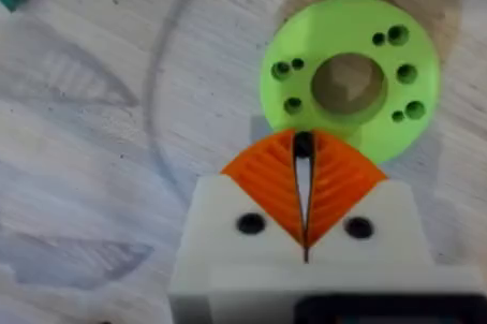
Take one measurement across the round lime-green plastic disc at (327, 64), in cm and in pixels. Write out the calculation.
Real size ~ 8.6 cm
Edges: (268, 46), (436, 99)
Apparent size = sqrt((436 - 268)**2 + (99 - 46)**2) = 176 px
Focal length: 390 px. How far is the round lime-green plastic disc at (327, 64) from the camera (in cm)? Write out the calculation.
Distance from the camera = focal length * real size / apparent size = 390 * 8.6 / 176 = 19.1 cm
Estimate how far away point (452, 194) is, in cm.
23.2
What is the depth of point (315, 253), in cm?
12.4
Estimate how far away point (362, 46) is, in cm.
18.4
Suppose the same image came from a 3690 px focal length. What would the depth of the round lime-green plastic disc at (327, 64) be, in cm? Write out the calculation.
Distance from the camera = focal length * real size / apparent size = 3690 * 8.6 / 176 = 180.3 cm
